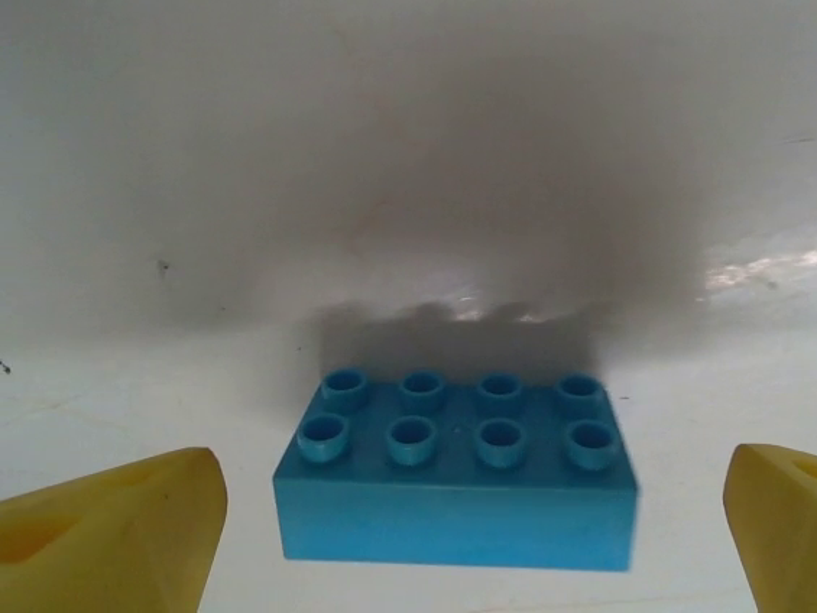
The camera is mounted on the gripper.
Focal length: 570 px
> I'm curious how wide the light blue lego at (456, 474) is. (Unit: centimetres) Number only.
3.5
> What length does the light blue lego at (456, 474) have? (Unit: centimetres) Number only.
6.2
